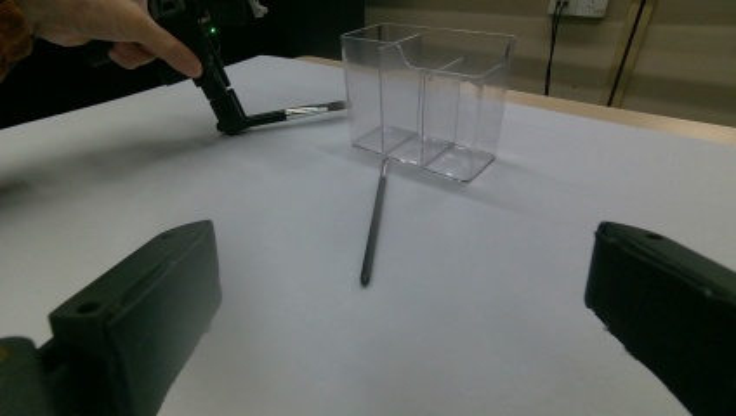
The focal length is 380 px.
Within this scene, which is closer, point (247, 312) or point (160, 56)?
point (247, 312)

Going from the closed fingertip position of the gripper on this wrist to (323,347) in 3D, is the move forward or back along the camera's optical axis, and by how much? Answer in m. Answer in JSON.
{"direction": "forward", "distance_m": 0.077}

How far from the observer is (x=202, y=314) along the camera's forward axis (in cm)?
7.9

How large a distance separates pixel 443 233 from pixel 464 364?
3.81 inches

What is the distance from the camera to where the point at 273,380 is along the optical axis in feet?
0.58

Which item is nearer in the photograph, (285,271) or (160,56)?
(285,271)

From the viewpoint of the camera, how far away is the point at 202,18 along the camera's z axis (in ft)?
1.07

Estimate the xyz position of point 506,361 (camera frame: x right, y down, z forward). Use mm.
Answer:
(65, 73, 177)

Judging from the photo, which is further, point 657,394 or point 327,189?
point 327,189

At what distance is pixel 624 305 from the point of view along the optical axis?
77 millimetres

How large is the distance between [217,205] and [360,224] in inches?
4.61

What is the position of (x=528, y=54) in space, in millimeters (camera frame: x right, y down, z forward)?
(593, -562, 1381)

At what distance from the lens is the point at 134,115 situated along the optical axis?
46.8cm

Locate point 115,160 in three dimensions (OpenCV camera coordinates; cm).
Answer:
(-24.8, -4.6, 36.9)

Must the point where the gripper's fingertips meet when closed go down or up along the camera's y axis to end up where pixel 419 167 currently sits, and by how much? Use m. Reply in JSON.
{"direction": "up", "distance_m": 0.041}

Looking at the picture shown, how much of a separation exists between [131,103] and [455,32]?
44.0 centimetres

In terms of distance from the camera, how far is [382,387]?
0.17m

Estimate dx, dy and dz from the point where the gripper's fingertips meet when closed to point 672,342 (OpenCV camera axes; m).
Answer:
(0.046, 0.018, -0.045)

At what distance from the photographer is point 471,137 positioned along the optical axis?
0.914ft

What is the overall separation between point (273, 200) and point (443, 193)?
0.13 m

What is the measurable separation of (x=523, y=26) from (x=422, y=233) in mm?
1380

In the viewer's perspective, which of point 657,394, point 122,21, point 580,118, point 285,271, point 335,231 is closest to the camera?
point 657,394

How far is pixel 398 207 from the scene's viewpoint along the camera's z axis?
0.28m

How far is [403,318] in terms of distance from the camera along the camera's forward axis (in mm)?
200

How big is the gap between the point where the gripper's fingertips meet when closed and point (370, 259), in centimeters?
12.3

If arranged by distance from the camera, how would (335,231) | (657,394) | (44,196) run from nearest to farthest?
(657,394) → (335,231) → (44,196)

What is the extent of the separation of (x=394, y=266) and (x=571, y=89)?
1.43m
